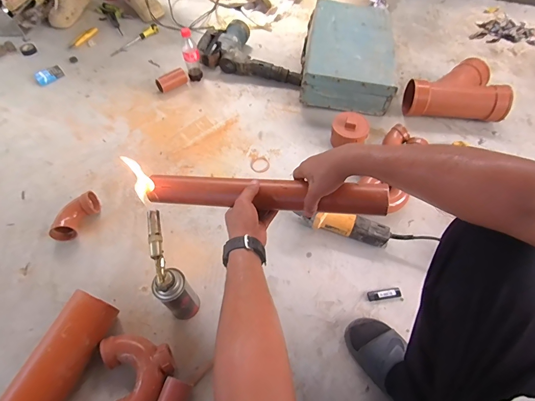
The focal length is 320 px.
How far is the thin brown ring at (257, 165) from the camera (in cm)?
101.0
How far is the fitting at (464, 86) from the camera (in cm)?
107.8
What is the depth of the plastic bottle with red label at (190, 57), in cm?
116.3
